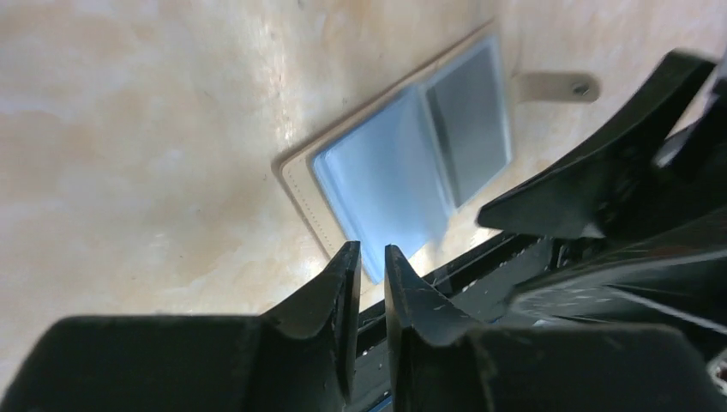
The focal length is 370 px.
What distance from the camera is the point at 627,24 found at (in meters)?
0.305

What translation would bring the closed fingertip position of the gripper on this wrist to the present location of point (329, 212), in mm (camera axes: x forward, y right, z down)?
(46, -21, -16)

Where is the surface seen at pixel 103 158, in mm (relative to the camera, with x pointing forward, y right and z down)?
(130, -94, -17)

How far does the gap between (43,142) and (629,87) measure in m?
0.431

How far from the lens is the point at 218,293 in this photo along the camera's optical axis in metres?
0.175

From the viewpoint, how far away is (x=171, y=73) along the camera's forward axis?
13.3cm

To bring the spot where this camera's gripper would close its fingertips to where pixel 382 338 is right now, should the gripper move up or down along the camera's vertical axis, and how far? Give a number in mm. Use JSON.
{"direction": "down", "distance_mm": 75}

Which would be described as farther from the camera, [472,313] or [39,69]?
[472,313]

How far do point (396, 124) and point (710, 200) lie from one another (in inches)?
5.55

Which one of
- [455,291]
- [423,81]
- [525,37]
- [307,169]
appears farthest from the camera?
[455,291]

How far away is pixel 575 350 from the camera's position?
31mm

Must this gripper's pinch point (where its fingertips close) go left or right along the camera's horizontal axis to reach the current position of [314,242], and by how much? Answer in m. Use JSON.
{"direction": "left", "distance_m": 0.029}

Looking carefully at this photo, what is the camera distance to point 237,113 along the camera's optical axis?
5.95 inches

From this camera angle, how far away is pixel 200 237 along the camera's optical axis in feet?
0.526

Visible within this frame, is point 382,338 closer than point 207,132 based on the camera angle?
No

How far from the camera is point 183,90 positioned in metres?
0.137

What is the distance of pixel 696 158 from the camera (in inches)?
6.70

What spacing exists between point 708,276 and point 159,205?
0.211 m

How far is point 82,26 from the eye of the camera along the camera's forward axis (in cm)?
11.5

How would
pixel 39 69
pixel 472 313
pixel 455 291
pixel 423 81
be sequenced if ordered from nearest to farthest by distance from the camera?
pixel 39 69, pixel 423 81, pixel 455 291, pixel 472 313

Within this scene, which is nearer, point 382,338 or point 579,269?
point 579,269

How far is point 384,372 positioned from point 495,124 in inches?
7.69

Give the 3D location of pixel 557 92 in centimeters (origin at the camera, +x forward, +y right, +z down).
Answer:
(28.1, 14.4, -8.7)

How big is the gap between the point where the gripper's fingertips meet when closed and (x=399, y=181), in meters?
0.065

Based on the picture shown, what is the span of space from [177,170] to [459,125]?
0.505 ft

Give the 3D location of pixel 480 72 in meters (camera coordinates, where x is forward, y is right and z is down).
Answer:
(0.222, 0.067, -0.080)

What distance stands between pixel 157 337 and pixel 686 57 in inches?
8.80
